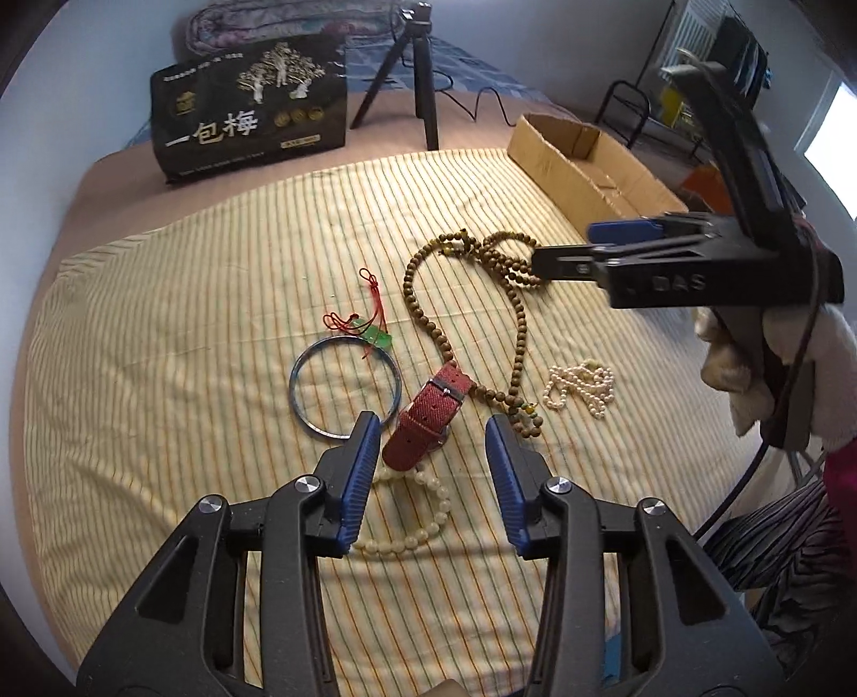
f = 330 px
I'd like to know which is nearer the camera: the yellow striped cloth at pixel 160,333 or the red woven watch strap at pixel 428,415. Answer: the red woven watch strap
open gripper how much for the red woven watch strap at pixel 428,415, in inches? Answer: 0.8 inches
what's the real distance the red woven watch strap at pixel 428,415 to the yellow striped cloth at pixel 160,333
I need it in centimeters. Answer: 21.5 centimeters
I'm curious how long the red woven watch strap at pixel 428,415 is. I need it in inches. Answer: 2.5 inches
